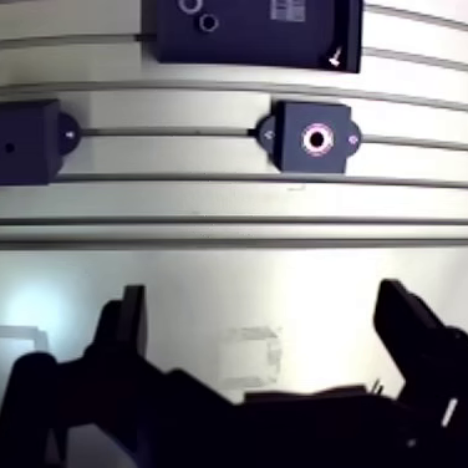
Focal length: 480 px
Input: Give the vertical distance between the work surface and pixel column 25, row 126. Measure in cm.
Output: approximately 7.0 centimeters
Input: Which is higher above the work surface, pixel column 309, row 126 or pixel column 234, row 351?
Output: pixel column 309, row 126
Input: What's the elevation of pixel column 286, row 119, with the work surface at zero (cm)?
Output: approximately 2.5 centimeters
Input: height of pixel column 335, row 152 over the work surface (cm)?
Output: approximately 2.3 centimeters
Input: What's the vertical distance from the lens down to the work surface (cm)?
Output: approximately 50.3 centimeters
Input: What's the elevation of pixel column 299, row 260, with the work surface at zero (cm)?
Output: approximately 0.0 centimeters
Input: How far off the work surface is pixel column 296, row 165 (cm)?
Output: approximately 2.4 centimeters
